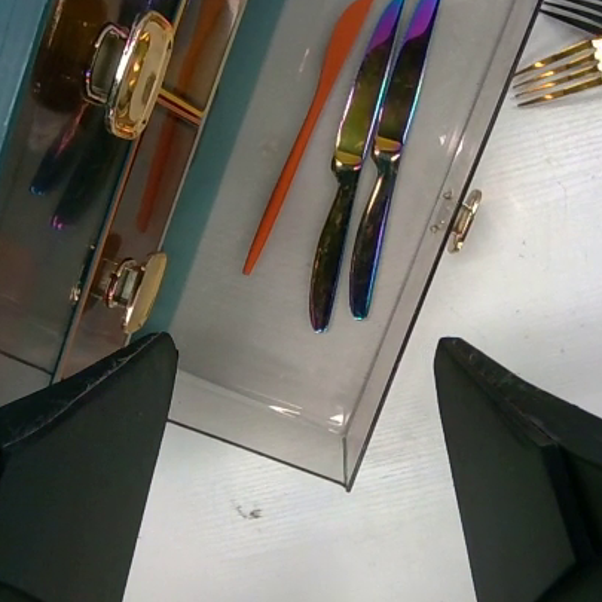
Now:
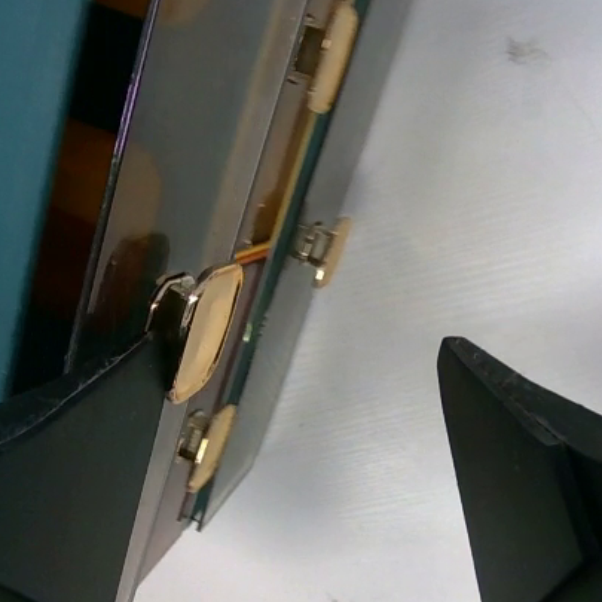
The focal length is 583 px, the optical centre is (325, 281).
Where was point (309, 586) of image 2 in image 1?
[213, 495]
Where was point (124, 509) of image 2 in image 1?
on the gripper
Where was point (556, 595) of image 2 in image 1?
on the gripper
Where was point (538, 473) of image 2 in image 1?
on the gripper
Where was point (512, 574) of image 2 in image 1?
on the gripper
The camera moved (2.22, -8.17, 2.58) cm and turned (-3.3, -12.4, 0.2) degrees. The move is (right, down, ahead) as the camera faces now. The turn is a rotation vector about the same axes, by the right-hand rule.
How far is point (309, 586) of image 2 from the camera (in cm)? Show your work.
In image 1: (213, 495)
Lens distortion: small
Without the rotation = (213, 495) rotated by (3.3, 12.4, -0.2) degrees = (342, 454)
Disparity in y = 454 − 586 = -132 px
Pixels from centre = 454 − 281 = 173 px
Depth = (focal length × move down − pixels from centre × move ahead) / disparity = (583 × (-8.17) − 173 × 2.58) / (-132) = (-4763.11 − 446.34) / (-132) = -5209.45 / (-132) = 39.5 cm
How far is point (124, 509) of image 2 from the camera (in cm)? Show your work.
In image 1: it moves with the camera, so can't triangulate
Estimated depth ≈ 11.9 cm
